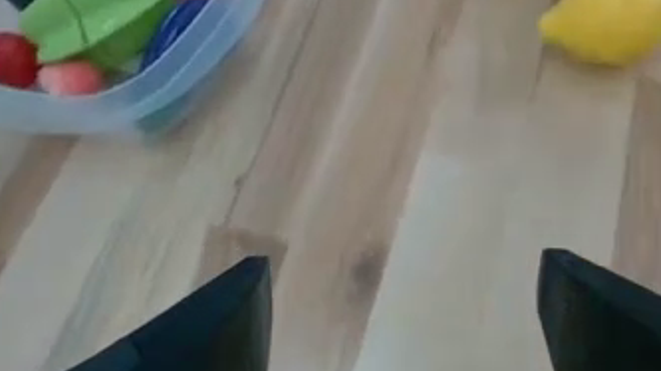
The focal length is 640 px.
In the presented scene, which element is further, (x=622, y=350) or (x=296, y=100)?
(x=296, y=100)

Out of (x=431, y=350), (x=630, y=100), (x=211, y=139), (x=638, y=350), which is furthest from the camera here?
(x=211, y=139)

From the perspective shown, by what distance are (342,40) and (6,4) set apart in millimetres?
191

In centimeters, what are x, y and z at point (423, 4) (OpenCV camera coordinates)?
(4.9, -9.5, 33.4)

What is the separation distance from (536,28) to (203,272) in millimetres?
198

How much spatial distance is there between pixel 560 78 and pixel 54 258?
0.829 feet

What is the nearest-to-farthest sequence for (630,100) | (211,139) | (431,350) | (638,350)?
(638,350) < (431,350) < (630,100) < (211,139)

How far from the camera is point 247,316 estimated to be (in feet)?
0.289

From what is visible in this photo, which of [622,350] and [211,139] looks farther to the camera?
[211,139]

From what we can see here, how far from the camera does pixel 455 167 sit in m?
0.287

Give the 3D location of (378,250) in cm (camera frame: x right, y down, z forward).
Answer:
(2.0, 2.8, 27.6)

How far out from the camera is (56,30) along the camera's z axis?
31.5 centimetres

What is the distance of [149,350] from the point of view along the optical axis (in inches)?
2.82

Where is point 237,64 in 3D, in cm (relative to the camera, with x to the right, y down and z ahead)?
(-4.9, -6.4, 33.9)

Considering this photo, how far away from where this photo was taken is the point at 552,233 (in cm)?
26.5

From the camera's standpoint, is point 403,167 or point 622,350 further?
point 403,167

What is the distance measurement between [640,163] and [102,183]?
25.0 cm

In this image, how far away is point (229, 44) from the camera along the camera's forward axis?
29.4 centimetres

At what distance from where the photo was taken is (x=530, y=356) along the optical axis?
0.801ft

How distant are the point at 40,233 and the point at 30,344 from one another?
55mm

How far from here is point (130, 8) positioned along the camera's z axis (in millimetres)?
315

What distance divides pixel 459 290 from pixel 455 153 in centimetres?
6.4

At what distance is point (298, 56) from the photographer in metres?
0.333
